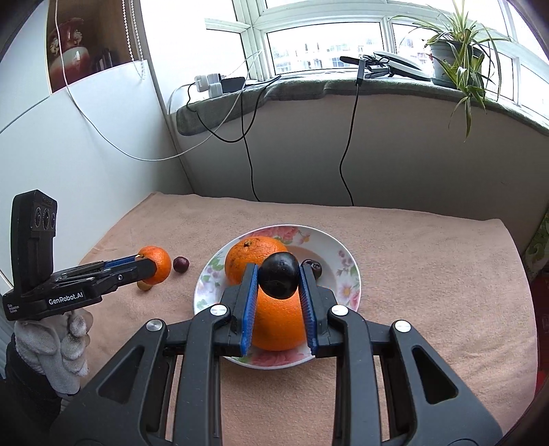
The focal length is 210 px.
How far from the camera would you say the surface at column 193, row 237 is (mm)? Number only.
340
Is the surface at column 298, row 371 nearer to the point the photo was taken from than the surface at column 425, row 251? Reply YES or NO.
YES
Who is nearer to the camera, the surface at column 225, row 81 or the surface at column 257, row 274?
surface at column 257, row 274
